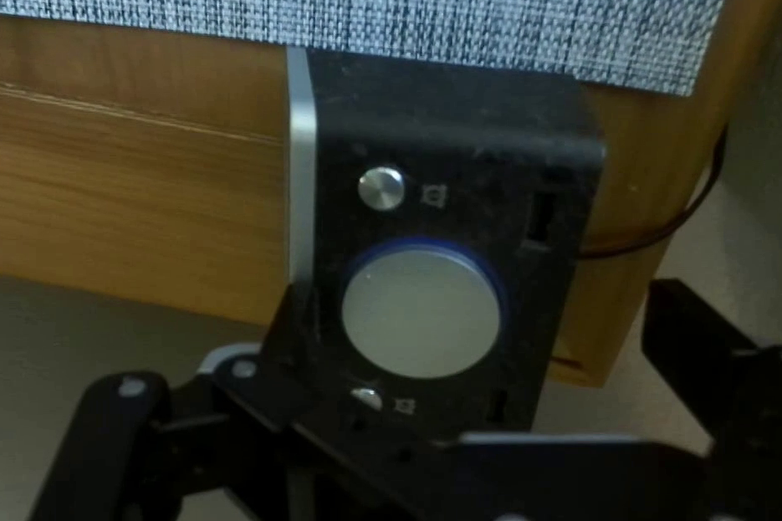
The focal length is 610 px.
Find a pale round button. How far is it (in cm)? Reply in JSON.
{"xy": [421, 310], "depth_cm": 14.6}
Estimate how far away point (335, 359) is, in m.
0.156
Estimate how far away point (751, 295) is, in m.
0.300
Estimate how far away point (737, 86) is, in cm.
17.7
